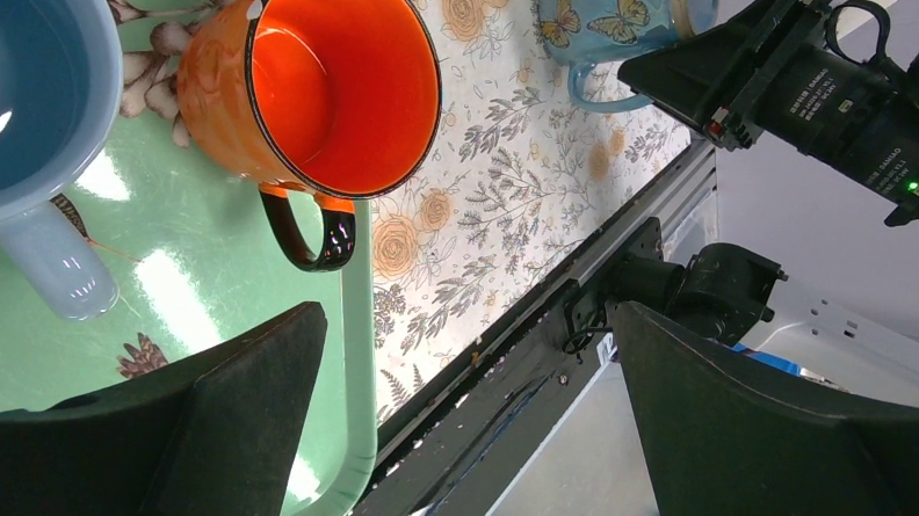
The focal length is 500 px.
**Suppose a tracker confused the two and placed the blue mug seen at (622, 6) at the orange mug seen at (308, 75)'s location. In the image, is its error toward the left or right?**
Left.

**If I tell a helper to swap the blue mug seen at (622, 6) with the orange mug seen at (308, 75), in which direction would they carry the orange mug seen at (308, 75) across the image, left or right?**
Right.

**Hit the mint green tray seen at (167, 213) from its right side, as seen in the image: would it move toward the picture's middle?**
No.

